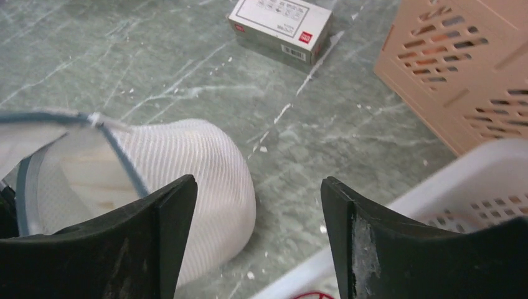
In the left-right direction, the basket at (451,63) is displaced from the claw by 147 mm to the right.
The picture puts the basket at (451,63) at a depth of 207 mm.
